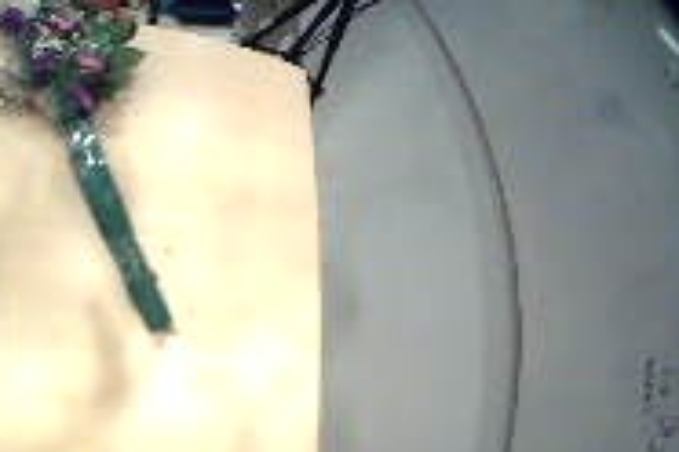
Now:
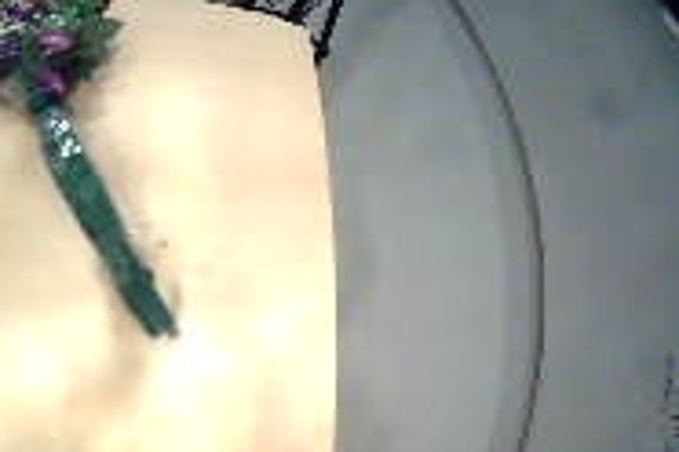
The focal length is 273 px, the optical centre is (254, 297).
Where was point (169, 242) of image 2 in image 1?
[175, 250]
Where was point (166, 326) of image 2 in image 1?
[165, 323]
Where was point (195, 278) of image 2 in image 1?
[196, 285]
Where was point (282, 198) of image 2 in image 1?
[277, 220]
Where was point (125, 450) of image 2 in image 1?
[119, 442]
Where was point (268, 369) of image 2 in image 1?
[258, 373]
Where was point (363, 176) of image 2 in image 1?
[351, 208]
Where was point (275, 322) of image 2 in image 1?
[266, 329]
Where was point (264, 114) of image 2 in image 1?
[264, 146]
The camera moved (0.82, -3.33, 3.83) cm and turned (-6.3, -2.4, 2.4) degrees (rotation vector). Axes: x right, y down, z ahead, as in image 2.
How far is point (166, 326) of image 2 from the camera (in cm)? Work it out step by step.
Match in image 1: (165, 323)
Lens distortion: small
Corrected for the turn = (165, 323) rotated by (6.3, 2.4, -2.4) degrees = (178, 296)
Shift in y = 296 - 326 = -30 px
Pixels from centre = 296 - 297 = -1 px
Depth = (focal length · move down - pixels from centre · move ahead) / shift = (273 · (-3.33) - (-1) · 3.83) / (-30) = (-909.09 - (-3.83)) / (-30) = -905.26 / (-30) = 30.2 cm
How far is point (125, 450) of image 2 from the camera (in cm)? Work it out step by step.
Match in image 1: (119, 442)
Lens distortion: too large to triangulate
Depth ≈ 30.8 cm
